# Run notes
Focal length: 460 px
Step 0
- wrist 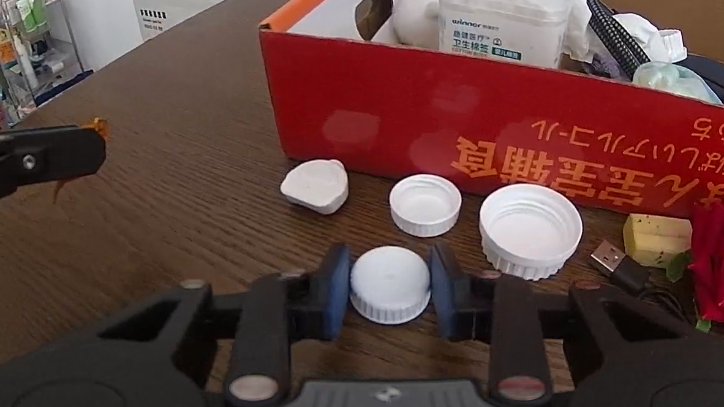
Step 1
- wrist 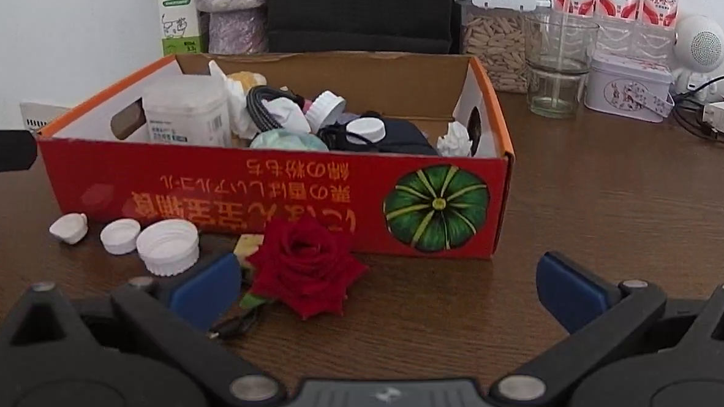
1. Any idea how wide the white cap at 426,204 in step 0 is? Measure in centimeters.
3.0
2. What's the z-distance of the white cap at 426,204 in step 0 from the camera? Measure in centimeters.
19.1
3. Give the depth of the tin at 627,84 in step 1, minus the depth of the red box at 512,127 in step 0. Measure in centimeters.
31.8
